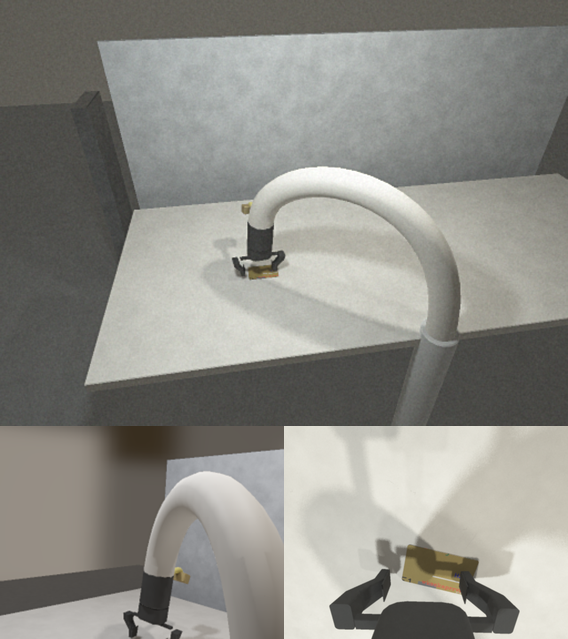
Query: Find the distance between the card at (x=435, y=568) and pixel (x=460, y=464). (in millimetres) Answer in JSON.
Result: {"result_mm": 117}
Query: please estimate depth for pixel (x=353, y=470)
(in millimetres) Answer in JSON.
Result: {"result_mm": 135}
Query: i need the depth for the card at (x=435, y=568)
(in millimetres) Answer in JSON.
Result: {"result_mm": 164}
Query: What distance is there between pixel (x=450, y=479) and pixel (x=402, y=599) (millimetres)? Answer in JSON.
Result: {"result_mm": 167}
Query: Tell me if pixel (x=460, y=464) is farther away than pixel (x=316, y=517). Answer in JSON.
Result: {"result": false}
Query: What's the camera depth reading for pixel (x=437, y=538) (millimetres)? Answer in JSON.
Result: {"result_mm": 151}
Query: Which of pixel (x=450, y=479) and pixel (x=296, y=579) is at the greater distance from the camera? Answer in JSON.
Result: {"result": "pixel (x=296, y=579)"}
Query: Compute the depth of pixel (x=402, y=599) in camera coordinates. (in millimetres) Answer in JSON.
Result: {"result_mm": 187}
